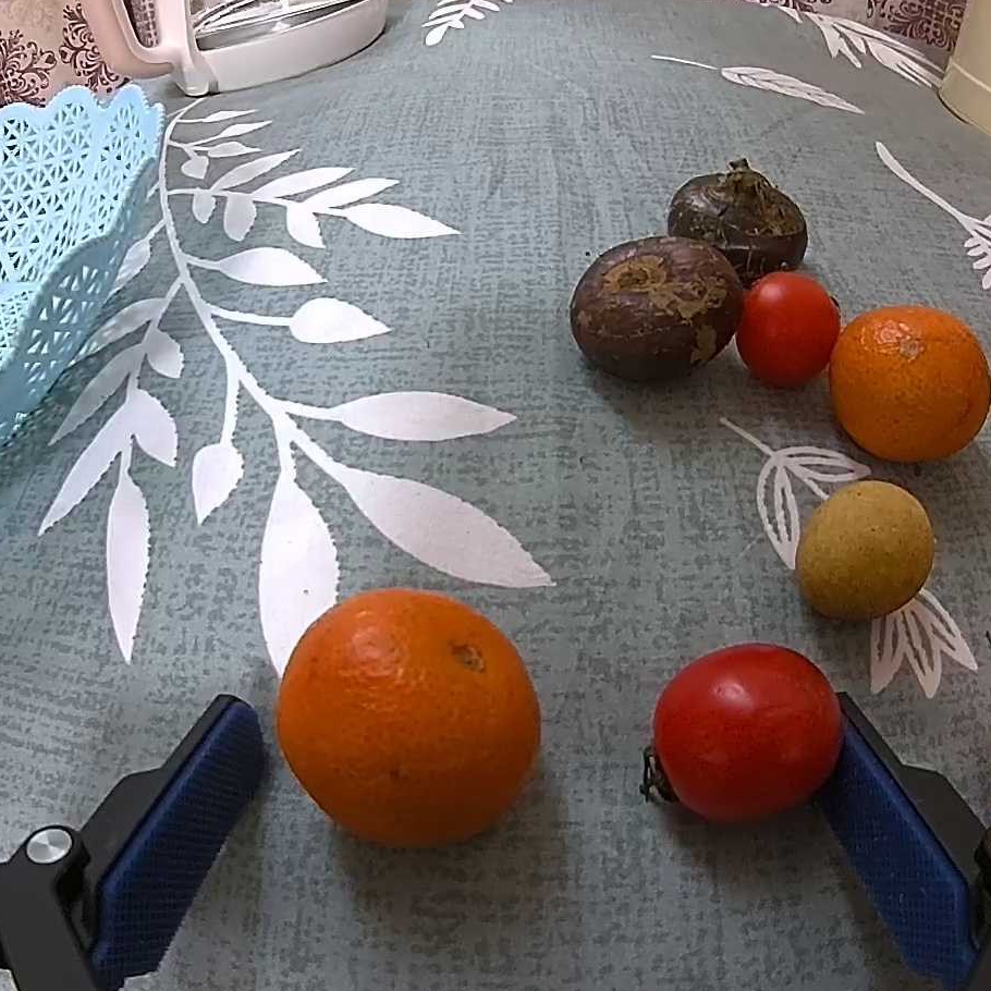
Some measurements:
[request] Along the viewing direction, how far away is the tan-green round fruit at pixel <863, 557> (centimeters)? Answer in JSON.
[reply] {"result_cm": 11}
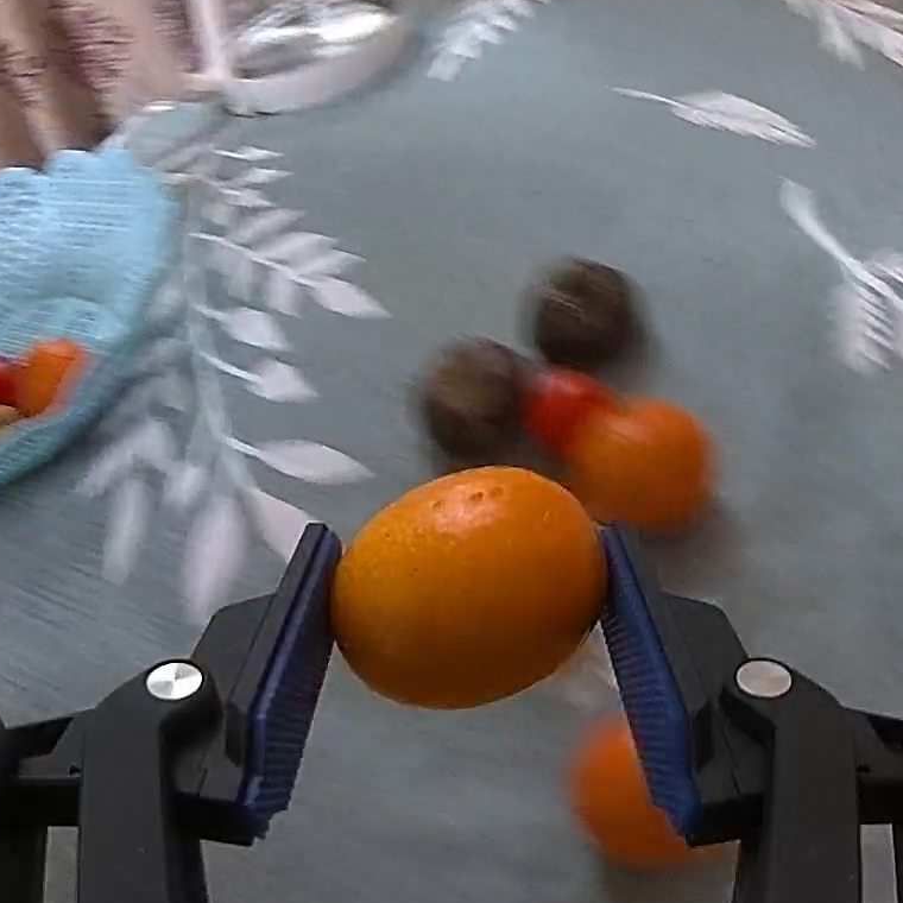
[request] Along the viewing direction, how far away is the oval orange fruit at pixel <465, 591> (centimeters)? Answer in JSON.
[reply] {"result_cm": 10}
